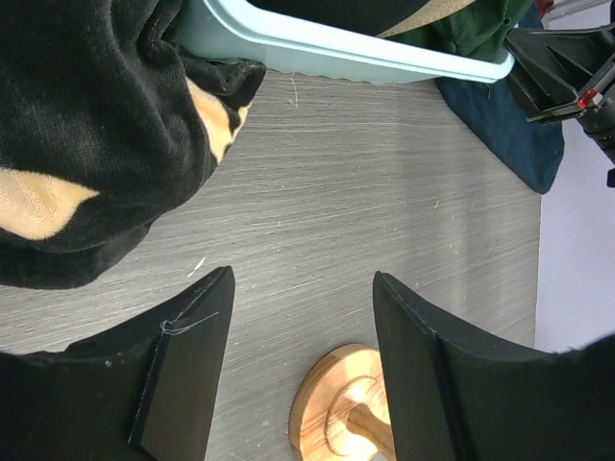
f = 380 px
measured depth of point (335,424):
0.409 meters
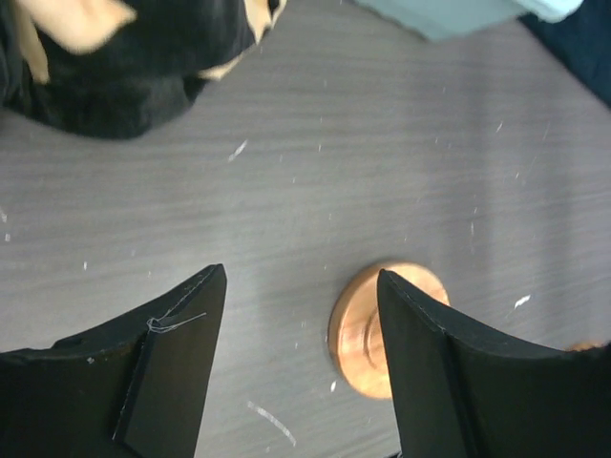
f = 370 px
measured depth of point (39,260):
0.286 meters
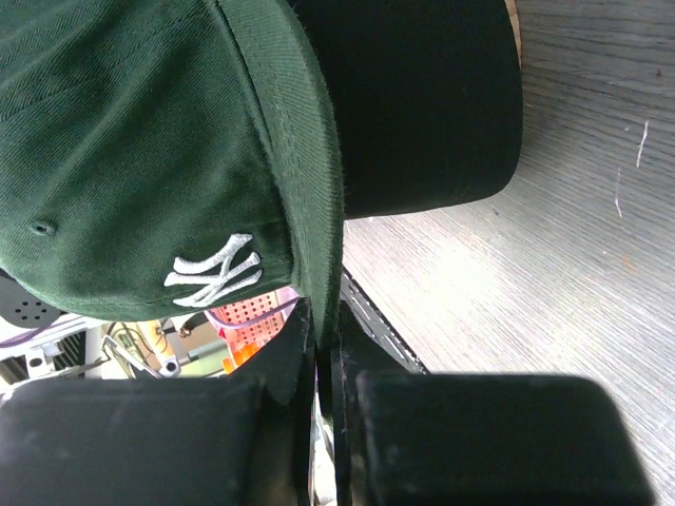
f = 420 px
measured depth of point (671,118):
0.136 meters
